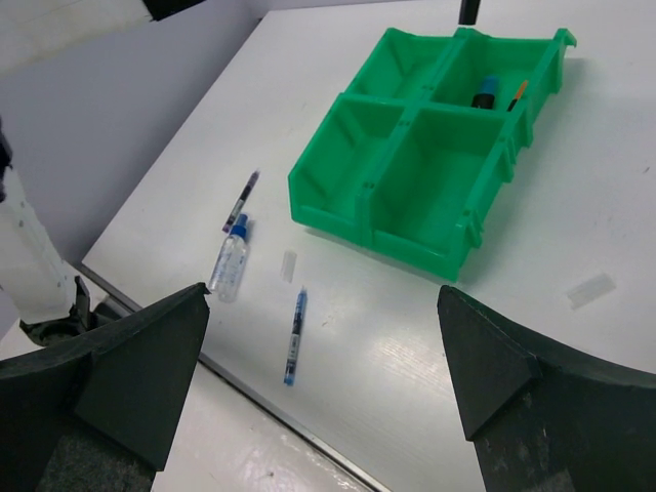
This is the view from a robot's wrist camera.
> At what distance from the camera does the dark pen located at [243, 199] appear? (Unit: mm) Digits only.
651
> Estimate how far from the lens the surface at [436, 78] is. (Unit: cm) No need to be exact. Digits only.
49
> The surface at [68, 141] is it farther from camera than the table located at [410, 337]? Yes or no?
yes
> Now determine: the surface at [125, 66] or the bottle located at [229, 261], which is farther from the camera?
surface at [125, 66]
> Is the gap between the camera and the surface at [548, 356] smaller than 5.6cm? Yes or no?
no
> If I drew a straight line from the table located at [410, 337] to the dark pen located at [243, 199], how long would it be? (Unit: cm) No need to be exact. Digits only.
36
